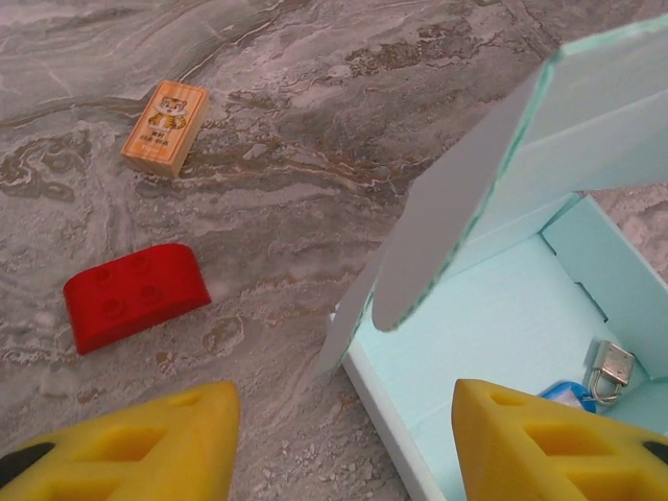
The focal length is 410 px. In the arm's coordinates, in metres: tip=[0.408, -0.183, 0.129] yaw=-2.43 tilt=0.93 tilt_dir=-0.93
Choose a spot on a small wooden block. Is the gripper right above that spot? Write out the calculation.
Small wooden block: pixel (161, 140)
Going straight down, the gripper lands at: (320, 435)
Offset right in the image ≈ -0.096 m
Offset up in the image ≈ 0.150 m
Image right, in the arm's axes = (cos(yaw), sin(yaw)) = (cos(-2.43), sin(-2.43)) = (-0.757, -0.653)
Image up, in the arm's axes = (-sin(yaw), cos(yaw)) = (0.653, -0.757)
Move = offset right × image right + offset up × image up = -0.096 × (-0.757, -0.653) + 0.150 × (0.653, -0.757) = (0.171, -0.051) m
New position = tip + move = (0.408, -0.183) + (0.171, -0.051) = (0.579, -0.234) m
Length of the move = √(0.171² + (-0.051)²) = 0.178 m
Lined up (within 0.02 m)? 0.178 ≥ 0.02, so no
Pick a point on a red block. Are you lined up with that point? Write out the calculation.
Red block: pixel (128, 294)
Going straight down, the gripper lands at: (320, 435)
Offset right in the image ≈ -0.091 m
Offset up in the image ≈ 0.056 m
Image right, in the arm's axes = (cos(yaw), sin(yaw)) = (cos(-2.43), sin(-2.43)) = (-0.757, -0.653)
Image up, in the arm's axes = (-sin(yaw), cos(yaw)) = (0.653, -0.757)
Move = offset right × image right + offset up × image up = -0.091 × (-0.757, -0.653) + 0.056 × (0.653, -0.757) = (0.105, 0.017) m
New position = tip + move = (0.408, -0.183) + (0.105, 0.017) = (0.513, -0.166) m
Length of the move = √(0.105² + 0.017²) = 0.106 m
Lined up (within 0.02 m)? 0.106 ≥ 0.02, so no
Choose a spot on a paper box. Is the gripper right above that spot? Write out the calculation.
Paper box: pixel (502, 276)
Going straight down, the gripper lands at: (320, 435)
Offset right in the image ≈ 0.103 m
Offset up in the image ≈ 0.086 m
Image right, in the arm's axes = (cos(yaw), sin(yaw)) = (cos(-2.43), sin(-2.43)) = (-0.757, -0.653)
Image up, in the arm's axes = (-sin(yaw), cos(yaw)) = (0.653, -0.757)
Move = offset right × image right + offset up × image up = 0.103 × (-0.757, -0.653) + 0.086 × (0.653, -0.757) = (-0.022, -0.132) m
New position = tip + move = (0.408, -0.183) + (-0.022, -0.132) = (0.386, -0.315) m
Length of the move = √((-0.022)² + (-0.132)²) = 0.134 m
Lined up (within 0.02 m)? 0.134 ≥ 0.02, so no
